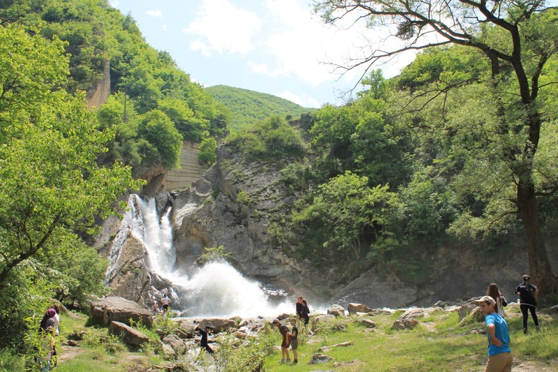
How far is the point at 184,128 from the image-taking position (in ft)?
202

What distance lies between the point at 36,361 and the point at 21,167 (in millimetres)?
4715

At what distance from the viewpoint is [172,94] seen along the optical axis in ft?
241

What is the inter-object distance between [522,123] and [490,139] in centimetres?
99

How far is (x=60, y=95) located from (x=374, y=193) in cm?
2030

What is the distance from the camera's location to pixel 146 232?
125ft

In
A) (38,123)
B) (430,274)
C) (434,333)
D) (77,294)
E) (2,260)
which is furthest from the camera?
(430,274)

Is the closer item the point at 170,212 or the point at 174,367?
the point at 174,367

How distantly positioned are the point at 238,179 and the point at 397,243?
56.2ft

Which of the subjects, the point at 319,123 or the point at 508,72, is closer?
the point at 508,72

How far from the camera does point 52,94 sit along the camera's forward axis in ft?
56.7

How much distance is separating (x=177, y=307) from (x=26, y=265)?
66.1ft

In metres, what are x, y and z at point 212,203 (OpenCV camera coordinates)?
(-6.21, 1.63, 38.06)

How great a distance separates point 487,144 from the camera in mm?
13633

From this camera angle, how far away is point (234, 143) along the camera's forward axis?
44.6 m

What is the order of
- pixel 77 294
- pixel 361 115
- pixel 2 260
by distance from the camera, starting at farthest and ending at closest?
pixel 361 115, pixel 77 294, pixel 2 260

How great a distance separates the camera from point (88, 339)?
13.3 metres

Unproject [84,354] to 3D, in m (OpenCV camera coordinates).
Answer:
(-5.79, 4.99, 12.13)

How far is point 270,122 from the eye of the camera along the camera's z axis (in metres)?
46.1

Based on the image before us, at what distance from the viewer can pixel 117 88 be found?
6875 centimetres

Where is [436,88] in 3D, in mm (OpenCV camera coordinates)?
(5990, -3703, 15484)

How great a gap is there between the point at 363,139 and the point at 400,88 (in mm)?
9814

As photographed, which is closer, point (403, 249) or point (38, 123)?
point (38, 123)
